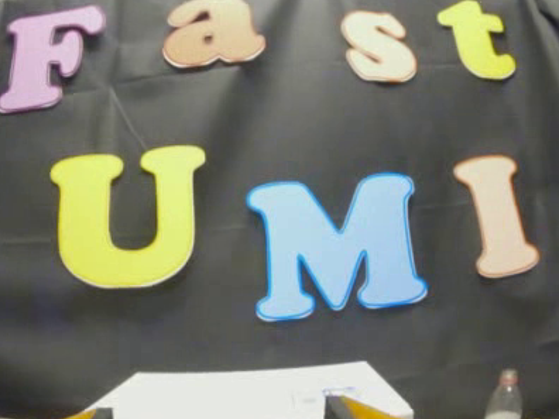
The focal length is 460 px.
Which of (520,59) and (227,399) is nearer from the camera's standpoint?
(227,399)

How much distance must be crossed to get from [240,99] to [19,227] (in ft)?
2.053

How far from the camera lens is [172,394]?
65.4 cm

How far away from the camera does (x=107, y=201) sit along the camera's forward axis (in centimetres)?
93.5

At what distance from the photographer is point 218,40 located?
1096mm

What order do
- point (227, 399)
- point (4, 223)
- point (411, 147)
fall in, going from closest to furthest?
point (227, 399) < point (4, 223) < point (411, 147)

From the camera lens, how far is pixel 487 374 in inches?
35.41

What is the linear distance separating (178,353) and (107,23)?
39.56 inches

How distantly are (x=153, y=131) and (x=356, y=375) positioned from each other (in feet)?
2.427

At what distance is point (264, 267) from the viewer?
944 mm

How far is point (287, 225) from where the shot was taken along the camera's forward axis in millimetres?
970

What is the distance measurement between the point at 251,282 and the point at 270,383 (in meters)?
0.283

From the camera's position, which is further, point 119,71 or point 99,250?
point 119,71

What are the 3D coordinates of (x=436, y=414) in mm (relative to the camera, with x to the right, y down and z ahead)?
(365, 507, 864)

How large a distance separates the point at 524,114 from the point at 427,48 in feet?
1.138

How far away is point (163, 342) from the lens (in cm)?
88.7

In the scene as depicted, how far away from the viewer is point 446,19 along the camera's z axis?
46.69 inches

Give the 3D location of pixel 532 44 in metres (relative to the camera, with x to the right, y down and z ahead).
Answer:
(0.835, -0.582, 1.194)

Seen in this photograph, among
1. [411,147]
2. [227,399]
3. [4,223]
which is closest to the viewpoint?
[227,399]

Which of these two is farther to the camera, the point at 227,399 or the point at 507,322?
the point at 507,322

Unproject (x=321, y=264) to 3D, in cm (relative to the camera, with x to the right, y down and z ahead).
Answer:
(9.1, 13.3, 95.3)

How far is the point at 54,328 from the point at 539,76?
151.4 cm

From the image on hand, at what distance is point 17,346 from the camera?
2.710 ft
